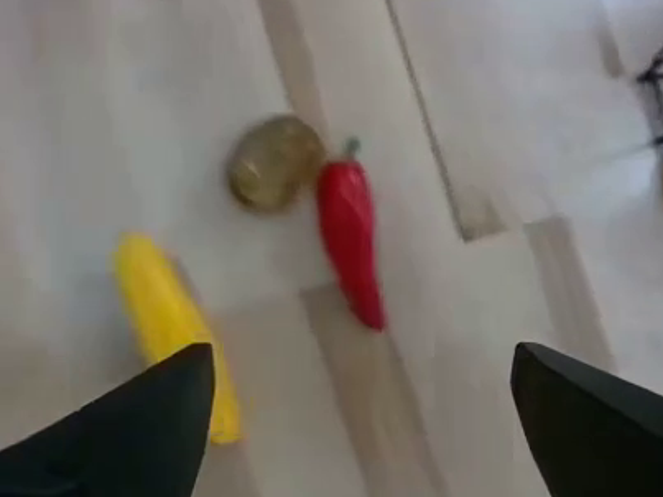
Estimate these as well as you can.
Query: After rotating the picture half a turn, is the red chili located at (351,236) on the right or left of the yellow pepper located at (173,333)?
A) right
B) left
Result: B
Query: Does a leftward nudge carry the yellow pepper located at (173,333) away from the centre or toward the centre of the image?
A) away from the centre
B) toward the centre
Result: A
